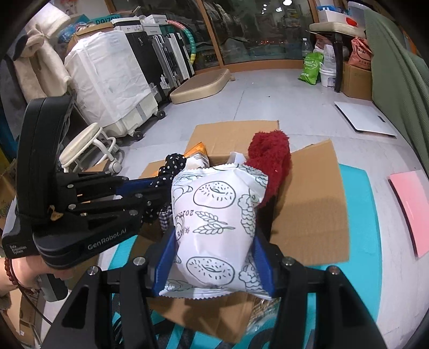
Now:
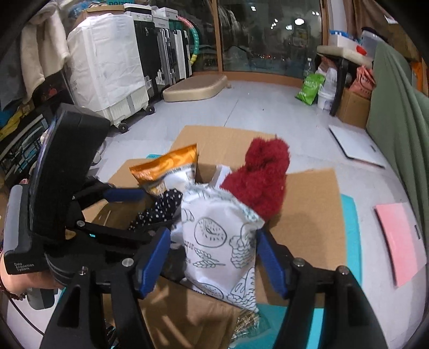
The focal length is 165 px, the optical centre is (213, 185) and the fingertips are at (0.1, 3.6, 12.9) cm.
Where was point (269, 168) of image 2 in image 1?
[266, 154]
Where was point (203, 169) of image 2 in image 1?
[217, 160]
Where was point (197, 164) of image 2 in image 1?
[209, 158]
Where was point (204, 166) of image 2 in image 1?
[217, 158]
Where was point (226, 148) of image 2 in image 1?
[237, 139]
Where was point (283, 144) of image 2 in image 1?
[280, 133]
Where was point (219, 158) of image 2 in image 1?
[230, 149]
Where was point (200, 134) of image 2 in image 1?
[211, 130]
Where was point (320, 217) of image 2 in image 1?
[322, 190]
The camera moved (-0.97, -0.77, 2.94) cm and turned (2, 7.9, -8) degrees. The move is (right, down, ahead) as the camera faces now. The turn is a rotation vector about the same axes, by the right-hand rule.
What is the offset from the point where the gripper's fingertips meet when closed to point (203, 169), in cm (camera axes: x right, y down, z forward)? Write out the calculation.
Match in image 1: (217, 160)
Lens distortion: small
Corrected for the turn = (217, 160) rotated by (-2, -7.9, 8) degrees = (197, 165)
Parallax in x = 197 - 203 = -6 px, too small to triangulate
Depth by eye ~ 23.7 cm
Right of the camera = (x - centre x) * depth / focal length = (203 - 213) * 23.7 / 165 = -1.4 cm
Down from the camera = (y - centre y) * depth / focal length = (169 - 185) * 23.7 / 165 = -2.3 cm
From the fingertips = (right, down, depth) - fingertips = (-1.4, -2.3, 23.7) - (0.1, 3.6, 12.9) = (-1.5, -5.9, 10.8) cm
Between the fingers? no
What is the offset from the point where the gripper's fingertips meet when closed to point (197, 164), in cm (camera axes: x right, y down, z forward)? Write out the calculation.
Match in image 1: (209, 158)
Lens distortion: small
Corrected for the turn = (209, 158) rotated by (-2, -7.9, 8) degrees = (190, 162)
Parallax in x = 190 - 197 = -7 px, too small to triangulate
Depth by eye ~ 23.7 cm
Right of the camera = (x - centre x) * depth / focal length = (197 - 213) * 23.7 / 165 = -2.3 cm
Down from the camera = (y - centre y) * depth / focal length = (164 - 185) * 23.7 / 165 = -3.0 cm
From the fingertips = (right, down, depth) - fingertips = (-2.3, -3.0, 23.7) - (0.1, 3.6, 12.9) = (-2.4, -6.6, 10.8) cm
Between the fingers? no
